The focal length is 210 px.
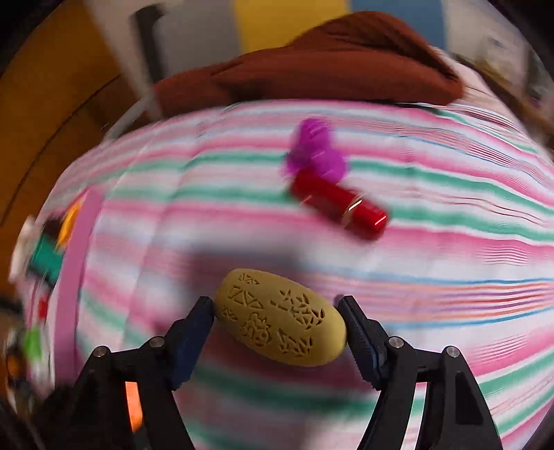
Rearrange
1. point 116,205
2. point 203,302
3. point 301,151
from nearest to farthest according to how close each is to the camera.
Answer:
point 203,302, point 301,151, point 116,205

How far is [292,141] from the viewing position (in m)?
0.188

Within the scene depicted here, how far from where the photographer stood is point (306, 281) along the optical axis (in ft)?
0.419

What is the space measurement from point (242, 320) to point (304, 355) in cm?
3.2

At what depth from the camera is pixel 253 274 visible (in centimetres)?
10.3

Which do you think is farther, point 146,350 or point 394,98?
point 394,98

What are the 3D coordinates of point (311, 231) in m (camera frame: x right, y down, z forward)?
(0.024, -0.007, 0.143)

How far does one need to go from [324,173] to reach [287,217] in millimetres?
43

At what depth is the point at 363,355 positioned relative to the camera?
70 mm

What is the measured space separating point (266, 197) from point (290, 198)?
0.060 feet

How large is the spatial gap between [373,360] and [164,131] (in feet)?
1.205

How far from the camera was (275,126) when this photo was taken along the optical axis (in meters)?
0.204

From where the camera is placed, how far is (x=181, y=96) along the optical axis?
0.859 feet

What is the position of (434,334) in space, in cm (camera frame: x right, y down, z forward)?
(9.8, 5.7, 9.4)

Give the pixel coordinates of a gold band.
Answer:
(350, 209)

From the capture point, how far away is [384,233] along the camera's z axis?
0.133m

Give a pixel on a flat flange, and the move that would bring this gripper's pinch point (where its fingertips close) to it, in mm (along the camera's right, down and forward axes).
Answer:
[315,152], offset (27, -100, 11)

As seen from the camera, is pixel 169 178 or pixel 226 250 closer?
pixel 226 250

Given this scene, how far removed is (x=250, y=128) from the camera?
210 mm
